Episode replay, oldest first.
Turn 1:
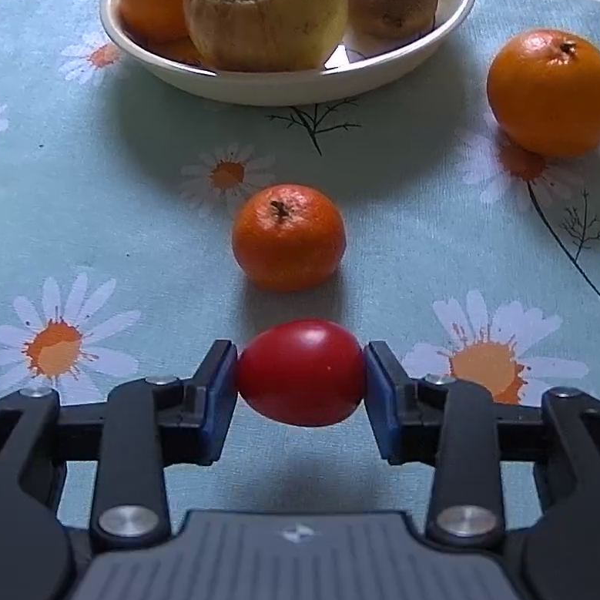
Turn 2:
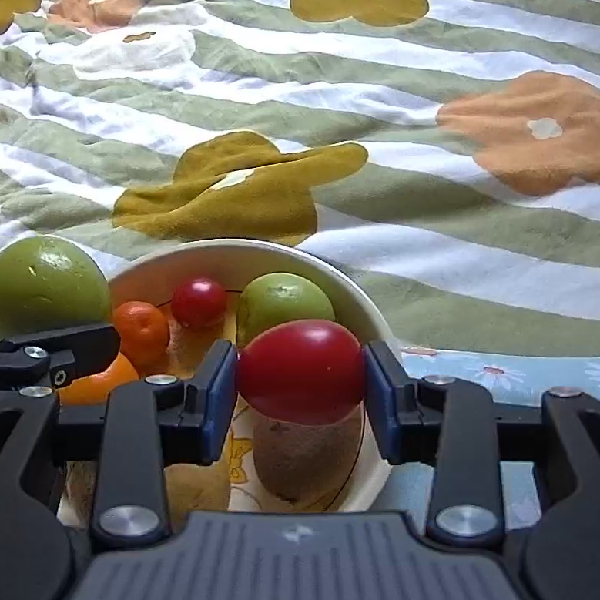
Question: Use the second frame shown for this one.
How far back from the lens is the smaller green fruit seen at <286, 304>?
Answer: Approx. 280 mm.

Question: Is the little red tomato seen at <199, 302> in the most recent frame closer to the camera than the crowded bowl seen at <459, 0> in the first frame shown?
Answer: No.

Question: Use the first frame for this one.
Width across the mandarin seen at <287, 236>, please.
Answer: Approx. 39 mm.

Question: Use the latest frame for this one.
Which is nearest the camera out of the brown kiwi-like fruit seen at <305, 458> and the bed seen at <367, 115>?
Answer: The brown kiwi-like fruit.

